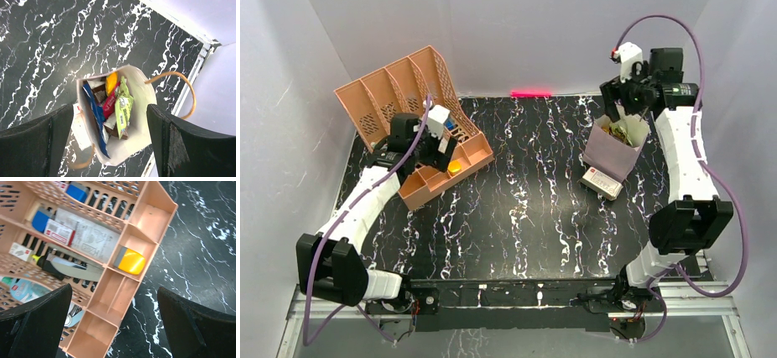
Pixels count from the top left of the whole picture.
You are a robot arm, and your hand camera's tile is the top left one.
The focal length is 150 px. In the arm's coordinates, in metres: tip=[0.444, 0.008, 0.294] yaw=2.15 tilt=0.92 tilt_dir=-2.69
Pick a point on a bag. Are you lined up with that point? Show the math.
Bag: pixel (142, 96)
Going straight down, the gripper lands at: (99, 100)
Offset right in the picture ≈ 0.079 m
Offset up in the picture ≈ 0.009 m
Picture right, in the arm's axes = (cos(yaw), sin(yaw)) = (cos(2.15), sin(2.15)) = (-0.547, 0.837)
Picture up, in the arm's axes = (-sin(yaw), cos(yaw)) = (-0.837, -0.547)
Move = offset right * picture right + offset up * picture up = 0.079 * (-0.547, 0.837) + 0.009 * (-0.837, -0.547) = (-0.051, 0.061) m
Target = tip + move = (0.444, 0.008) + (-0.051, 0.061) = (0.393, 0.069) m
Distance to move = sqrt((-0.051)^2 + 0.061^2) = 0.080 m
Lined up (within 0.02 m)? 0.080 >= 0.02, so no
